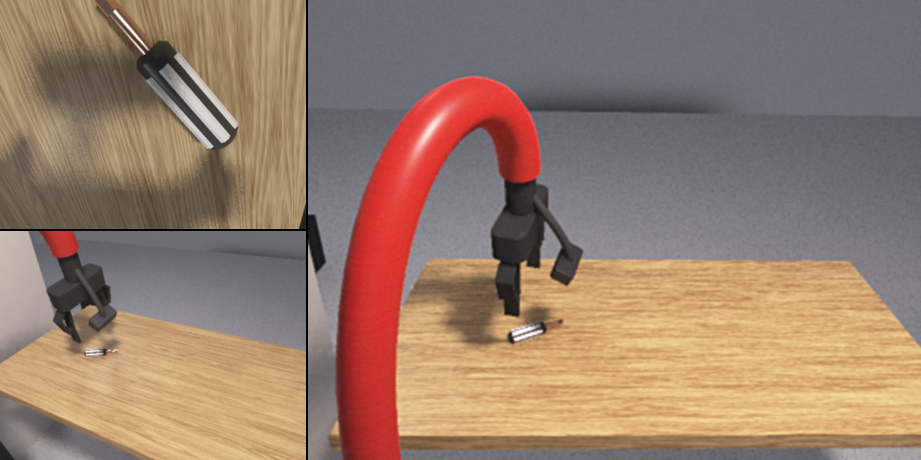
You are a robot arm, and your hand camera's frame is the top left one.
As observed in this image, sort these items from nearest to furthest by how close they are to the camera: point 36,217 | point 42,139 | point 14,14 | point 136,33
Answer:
point 136,33 → point 14,14 → point 42,139 → point 36,217

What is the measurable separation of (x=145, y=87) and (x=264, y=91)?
2.59 inches

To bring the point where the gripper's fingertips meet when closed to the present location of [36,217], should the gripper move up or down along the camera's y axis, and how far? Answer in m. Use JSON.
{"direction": "down", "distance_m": 0.057}

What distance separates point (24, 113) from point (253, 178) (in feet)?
0.521

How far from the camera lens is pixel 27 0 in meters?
0.155

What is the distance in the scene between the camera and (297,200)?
0.184m

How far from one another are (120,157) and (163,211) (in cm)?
5.7

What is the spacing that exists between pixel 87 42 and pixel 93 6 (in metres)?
0.020

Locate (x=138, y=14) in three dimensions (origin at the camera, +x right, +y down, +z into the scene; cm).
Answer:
(-0.7, -5.2, 14.7)

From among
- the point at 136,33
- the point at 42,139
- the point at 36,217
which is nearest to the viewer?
the point at 136,33

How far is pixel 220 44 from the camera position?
146 millimetres

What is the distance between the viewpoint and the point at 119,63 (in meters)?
0.162

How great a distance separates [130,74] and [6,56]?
7.9 centimetres

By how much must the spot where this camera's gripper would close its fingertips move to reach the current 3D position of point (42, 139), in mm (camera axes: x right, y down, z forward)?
(-70, -16, 113)

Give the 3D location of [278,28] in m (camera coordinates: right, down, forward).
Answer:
(0.060, -0.041, 0.137)

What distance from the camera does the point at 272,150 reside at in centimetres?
17.0

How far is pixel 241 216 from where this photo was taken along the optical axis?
0.201m

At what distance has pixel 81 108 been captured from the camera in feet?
0.601

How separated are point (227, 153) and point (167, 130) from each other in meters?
0.040

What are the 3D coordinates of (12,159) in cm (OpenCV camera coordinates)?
(-10.9, 3.5, 22.1)

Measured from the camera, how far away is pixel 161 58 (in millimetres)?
135

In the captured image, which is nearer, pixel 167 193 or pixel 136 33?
pixel 136 33

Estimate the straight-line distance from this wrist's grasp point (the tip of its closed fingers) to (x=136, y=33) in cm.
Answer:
8.6

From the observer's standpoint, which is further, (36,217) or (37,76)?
(36,217)

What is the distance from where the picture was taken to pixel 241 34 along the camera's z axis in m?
0.141

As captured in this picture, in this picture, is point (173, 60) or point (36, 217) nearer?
point (173, 60)

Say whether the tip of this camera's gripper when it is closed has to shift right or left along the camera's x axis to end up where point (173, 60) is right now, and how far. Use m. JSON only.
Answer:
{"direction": "right", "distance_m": 0.018}
